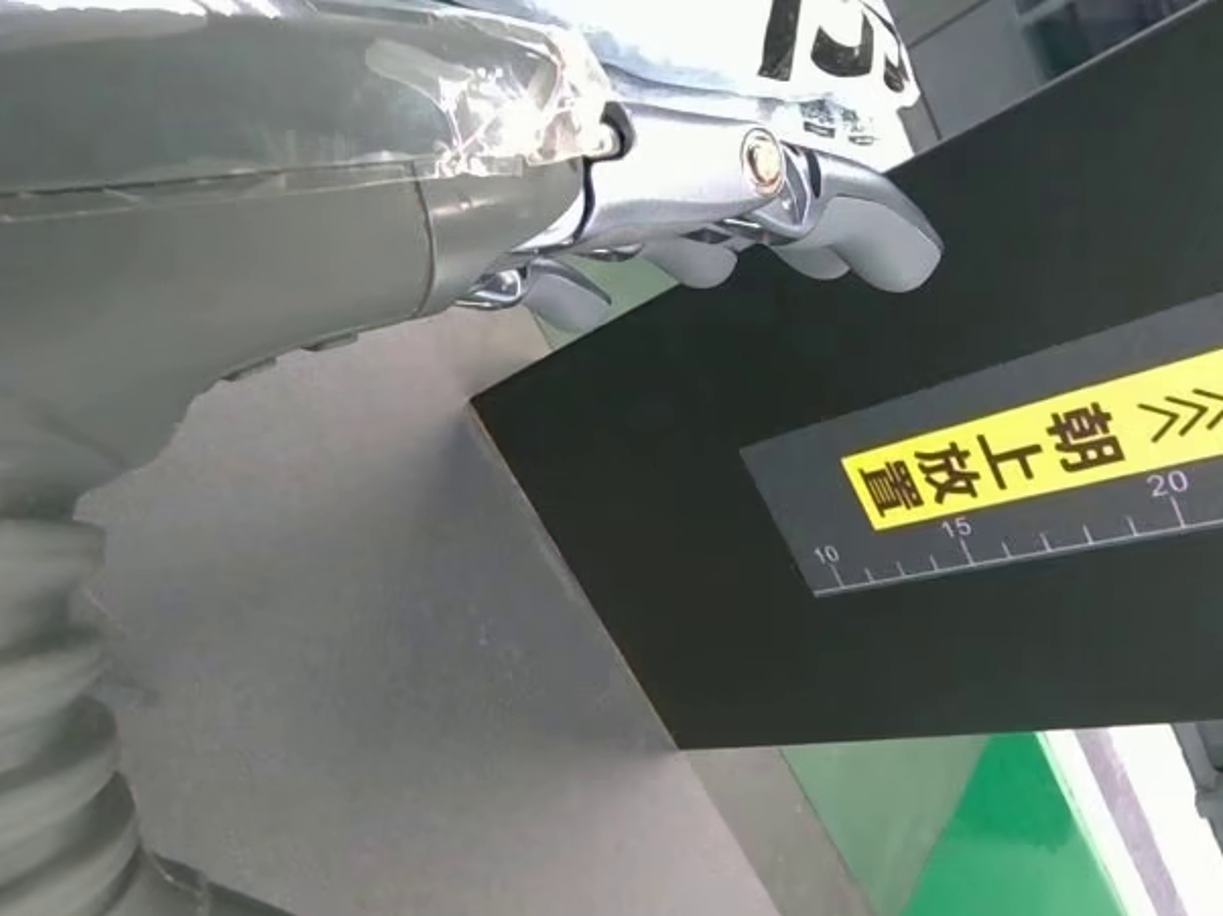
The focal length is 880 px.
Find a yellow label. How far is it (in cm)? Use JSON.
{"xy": [1177, 415], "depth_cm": 15.6}
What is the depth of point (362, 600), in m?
0.219
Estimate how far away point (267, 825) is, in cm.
19.1
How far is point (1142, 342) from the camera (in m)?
0.154
